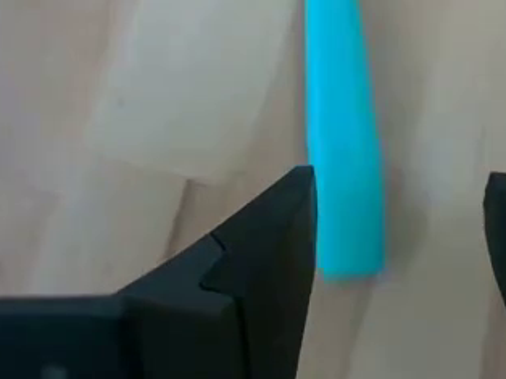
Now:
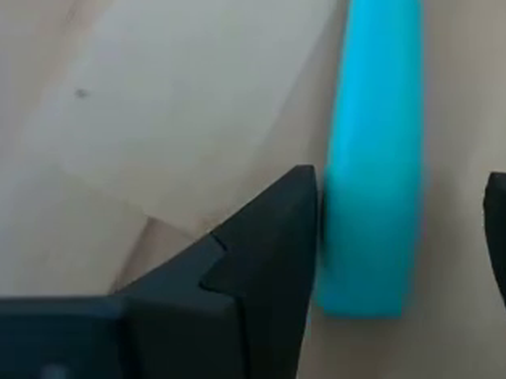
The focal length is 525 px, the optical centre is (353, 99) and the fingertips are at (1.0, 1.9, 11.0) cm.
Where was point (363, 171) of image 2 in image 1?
[336, 156]
